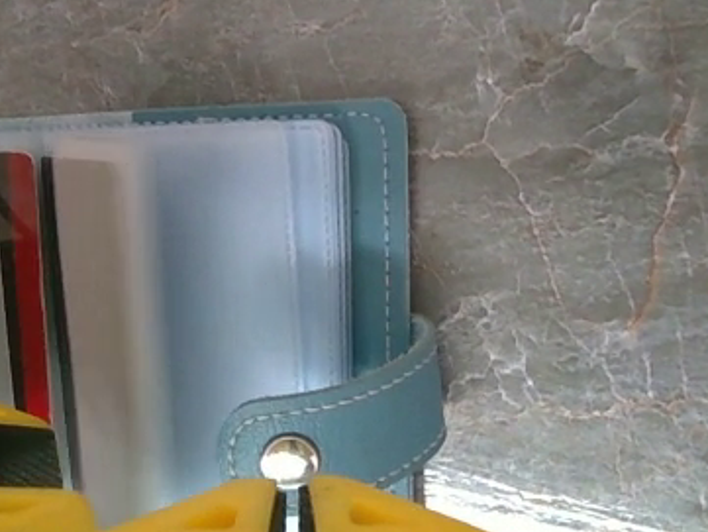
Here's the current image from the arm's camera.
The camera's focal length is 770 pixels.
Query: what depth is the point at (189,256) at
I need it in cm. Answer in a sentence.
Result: It's roughly 15 cm from the lens.
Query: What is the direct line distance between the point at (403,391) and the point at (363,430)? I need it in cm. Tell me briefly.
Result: Close to 1 cm.
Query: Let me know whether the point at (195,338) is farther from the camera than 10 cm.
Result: Yes.
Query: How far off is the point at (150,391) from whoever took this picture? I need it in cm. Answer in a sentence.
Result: The camera is 16 cm from the point at (150,391).
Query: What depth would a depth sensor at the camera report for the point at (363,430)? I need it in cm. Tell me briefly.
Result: About 14 cm.
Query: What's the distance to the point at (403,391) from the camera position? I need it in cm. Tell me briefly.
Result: 14 cm.
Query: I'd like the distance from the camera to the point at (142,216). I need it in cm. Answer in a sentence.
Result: The depth is 15 cm.
